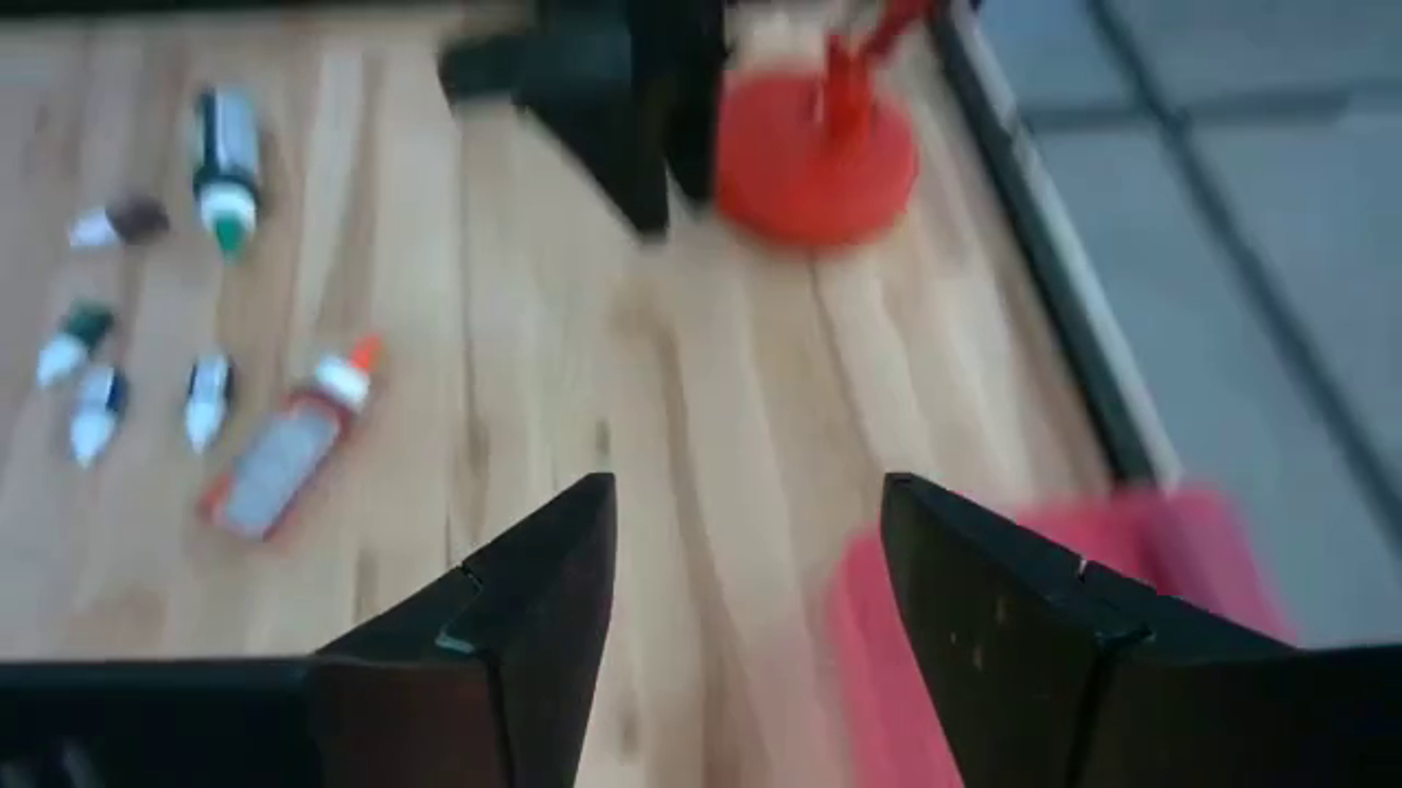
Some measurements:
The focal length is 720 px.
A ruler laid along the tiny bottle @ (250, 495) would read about 4.5 in.
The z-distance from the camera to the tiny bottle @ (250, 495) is 13.1 in.
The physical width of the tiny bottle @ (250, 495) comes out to 1.2 in.
